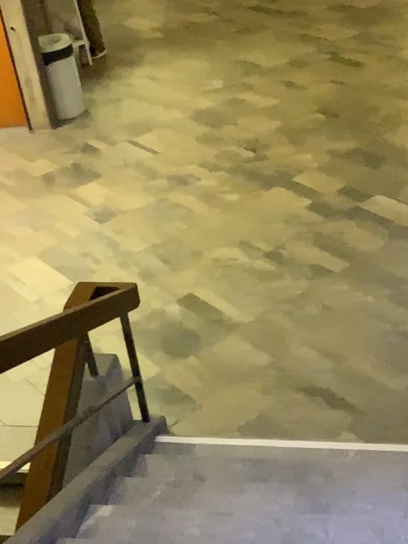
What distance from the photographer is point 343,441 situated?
4.58 metres

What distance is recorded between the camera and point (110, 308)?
385 cm

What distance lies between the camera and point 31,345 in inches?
126

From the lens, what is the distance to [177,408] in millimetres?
4840

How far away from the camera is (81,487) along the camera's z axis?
3.87 m

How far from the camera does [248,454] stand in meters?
4.41
